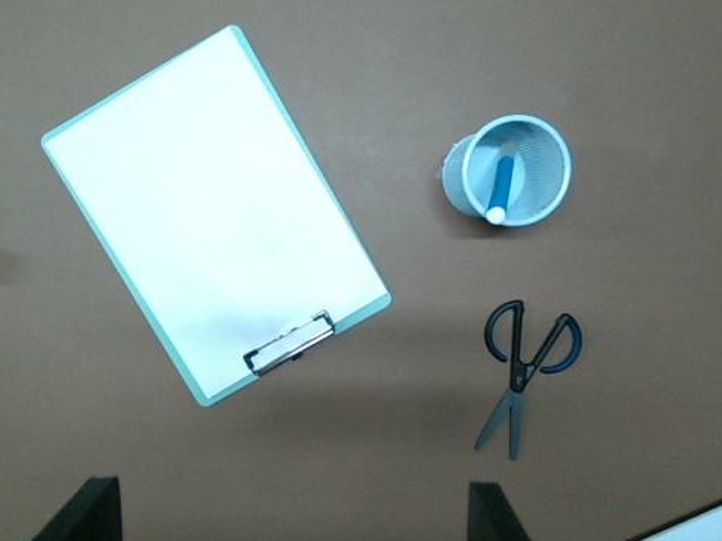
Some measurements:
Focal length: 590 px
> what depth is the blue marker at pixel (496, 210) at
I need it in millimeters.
466 millimeters.
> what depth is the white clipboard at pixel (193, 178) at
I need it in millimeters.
574 millimeters.
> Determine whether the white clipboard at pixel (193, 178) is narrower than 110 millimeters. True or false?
False.
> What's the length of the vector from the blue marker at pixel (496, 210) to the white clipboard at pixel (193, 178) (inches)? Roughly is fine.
11 inches.
